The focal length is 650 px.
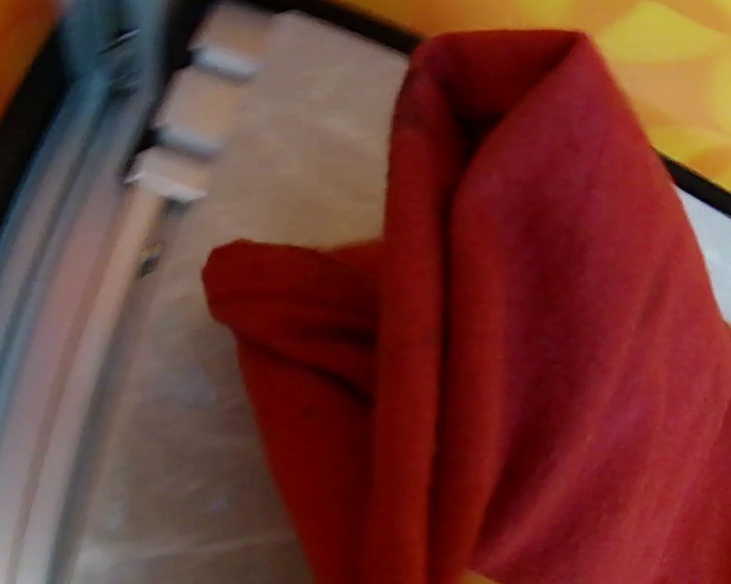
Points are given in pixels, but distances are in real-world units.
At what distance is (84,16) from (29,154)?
44mm

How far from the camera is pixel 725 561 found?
0.165 m

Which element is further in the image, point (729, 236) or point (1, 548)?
point (729, 236)

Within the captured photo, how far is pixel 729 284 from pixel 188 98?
19.9cm

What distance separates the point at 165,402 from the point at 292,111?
0.085m

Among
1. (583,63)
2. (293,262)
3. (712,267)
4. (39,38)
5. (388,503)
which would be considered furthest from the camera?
(712,267)

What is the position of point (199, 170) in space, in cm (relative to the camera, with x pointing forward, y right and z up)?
(17.4, -4.6, 3.3)

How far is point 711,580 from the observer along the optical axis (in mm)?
163

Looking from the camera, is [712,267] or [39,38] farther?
[712,267]

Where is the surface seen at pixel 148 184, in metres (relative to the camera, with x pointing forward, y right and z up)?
(0.172, -0.061, 0.029)

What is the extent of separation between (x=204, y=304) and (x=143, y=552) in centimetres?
6.3

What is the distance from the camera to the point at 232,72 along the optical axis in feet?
0.597

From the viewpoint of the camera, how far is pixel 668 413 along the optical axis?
0.145 m

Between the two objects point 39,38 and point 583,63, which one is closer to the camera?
point 583,63

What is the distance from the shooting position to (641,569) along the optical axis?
14.3cm

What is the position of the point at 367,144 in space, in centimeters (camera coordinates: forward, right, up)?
(17.8, 0.1, 4.1)

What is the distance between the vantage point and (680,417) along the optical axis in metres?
0.150

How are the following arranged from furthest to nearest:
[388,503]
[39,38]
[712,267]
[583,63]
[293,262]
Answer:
[712,267], [39,38], [293,262], [583,63], [388,503]

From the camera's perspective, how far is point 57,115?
178mm

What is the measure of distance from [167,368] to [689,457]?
138 mm

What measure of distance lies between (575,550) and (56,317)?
14.3 cm

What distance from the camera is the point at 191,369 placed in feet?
0.495

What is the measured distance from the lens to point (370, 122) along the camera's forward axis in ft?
0.592
